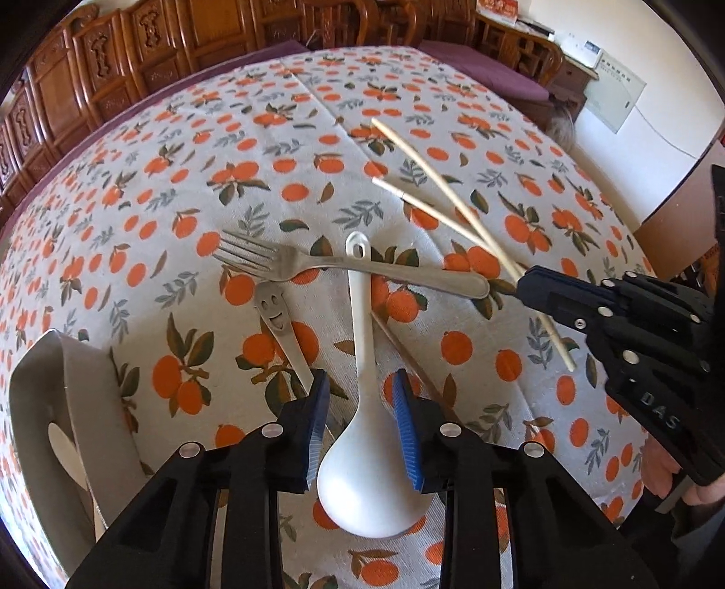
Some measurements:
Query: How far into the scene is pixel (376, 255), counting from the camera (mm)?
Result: 180 mm or so.
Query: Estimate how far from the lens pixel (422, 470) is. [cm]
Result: Close to 6.7 cm.
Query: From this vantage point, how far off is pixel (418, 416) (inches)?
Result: That's 3.5 in.
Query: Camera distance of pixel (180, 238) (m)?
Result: It's roughly 0.180 m from the lens.
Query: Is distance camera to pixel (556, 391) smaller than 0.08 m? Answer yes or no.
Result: No
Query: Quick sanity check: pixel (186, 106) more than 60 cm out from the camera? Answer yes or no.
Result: No
